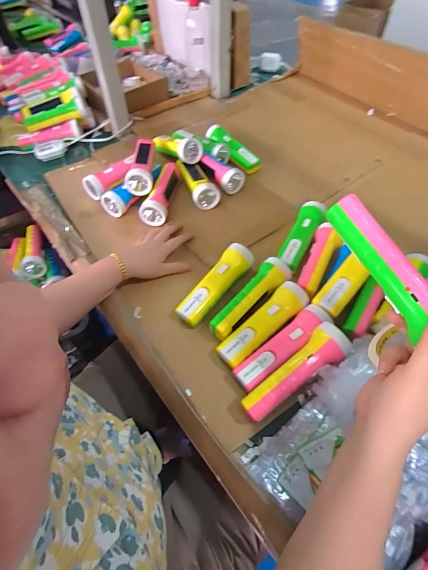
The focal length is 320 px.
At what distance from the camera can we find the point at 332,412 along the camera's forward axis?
1.298 feet

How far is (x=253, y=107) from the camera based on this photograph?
1015mm

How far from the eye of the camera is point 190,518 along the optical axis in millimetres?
492

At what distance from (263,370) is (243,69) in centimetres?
100.3

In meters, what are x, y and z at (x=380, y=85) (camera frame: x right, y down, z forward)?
(0.485, -0.581, 0.939)

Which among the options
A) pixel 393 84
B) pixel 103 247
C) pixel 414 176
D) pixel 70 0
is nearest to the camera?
pixel 103 247

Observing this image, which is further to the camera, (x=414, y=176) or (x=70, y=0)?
(x=70, y=0)

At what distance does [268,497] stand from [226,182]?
0.596 m

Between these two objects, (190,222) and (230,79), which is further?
(230,79)

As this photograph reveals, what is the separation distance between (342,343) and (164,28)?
1.252 metres

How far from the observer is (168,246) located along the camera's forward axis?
0.611 metres

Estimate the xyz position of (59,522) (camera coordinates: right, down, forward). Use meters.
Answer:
(-0.103, 0.159, 0.215)

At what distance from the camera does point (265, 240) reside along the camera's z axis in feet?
2.162

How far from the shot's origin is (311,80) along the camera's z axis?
43.75 inches

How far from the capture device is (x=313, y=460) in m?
0.390

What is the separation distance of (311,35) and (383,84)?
0.312 metres

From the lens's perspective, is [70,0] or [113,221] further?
[70,0]

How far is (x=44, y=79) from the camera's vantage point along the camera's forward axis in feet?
3.170

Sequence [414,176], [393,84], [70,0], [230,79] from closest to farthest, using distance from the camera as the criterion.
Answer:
[414,176], [393,84], [230,79], [70,0]

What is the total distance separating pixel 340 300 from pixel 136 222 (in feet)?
1.480

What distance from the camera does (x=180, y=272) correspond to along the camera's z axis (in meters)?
0.608

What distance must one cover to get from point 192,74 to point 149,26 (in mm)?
523

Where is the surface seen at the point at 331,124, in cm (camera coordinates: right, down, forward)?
(34.6, -47.2, 94.7)
